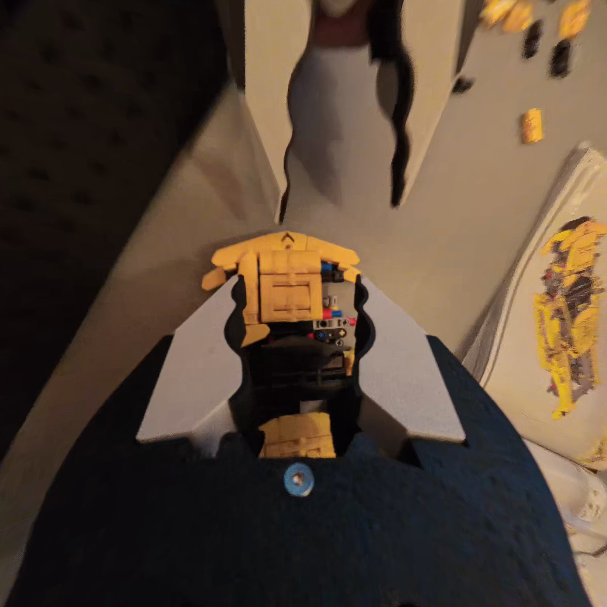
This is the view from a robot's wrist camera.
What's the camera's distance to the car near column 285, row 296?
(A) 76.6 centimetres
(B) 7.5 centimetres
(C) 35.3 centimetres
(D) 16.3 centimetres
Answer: D
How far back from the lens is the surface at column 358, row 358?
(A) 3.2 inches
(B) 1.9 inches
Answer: A
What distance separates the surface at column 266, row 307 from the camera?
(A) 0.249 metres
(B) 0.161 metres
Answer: B
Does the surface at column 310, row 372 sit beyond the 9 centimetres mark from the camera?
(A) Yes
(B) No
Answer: A
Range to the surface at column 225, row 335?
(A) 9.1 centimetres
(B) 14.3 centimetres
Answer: A
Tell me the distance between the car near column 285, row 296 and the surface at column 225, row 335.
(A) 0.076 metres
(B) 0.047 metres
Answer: A
